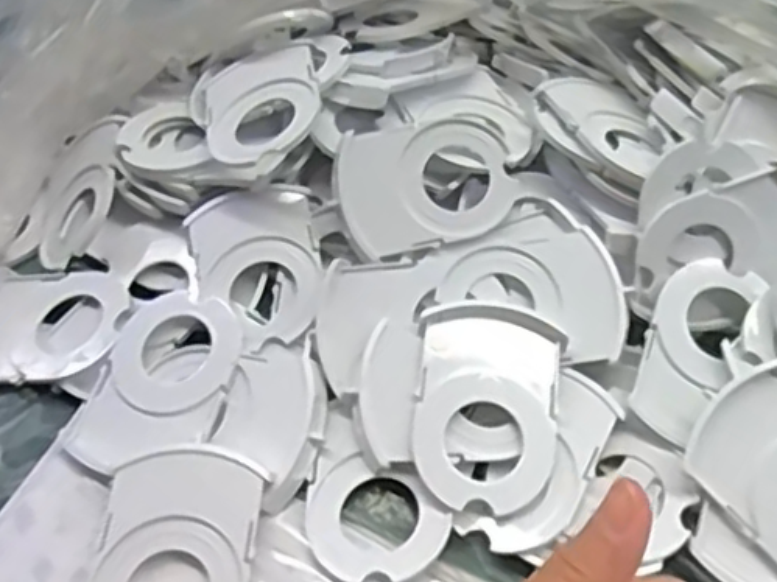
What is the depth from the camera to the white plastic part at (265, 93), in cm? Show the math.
Edge pixels: (198, 121), (318, 84)
True size across the line of sight: about 5.8 cm
Size in the image = sqrt((318 - 198)^2 + (121 - 84)^2) = 126 px
Focal length: about 870 px
Depth = focal length * true size / size in the image = 870 * 5.8 / 126 = 40.0 cm
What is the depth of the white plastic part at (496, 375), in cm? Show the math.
Edge pixels: (493, 302), (493, 515)
True size across the line of sight: about 8.3 cm
Size in the image = 515 - 302 = 213 px
Depth = focal length * true size / size in the image = 870 * 8.3 / 213 = 33.9 cm
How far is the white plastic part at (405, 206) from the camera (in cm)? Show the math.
Edge pixels: (342, 219), (515, 179)
True size across the line of sight: about 7.8 cm
Size in the image = sqrt((515 - 342)^2 + (219 - 179)^2) = 178 px
Depth = focal length * true size / size in the image = 870 * 7.8 / 178 = 38.1 cm
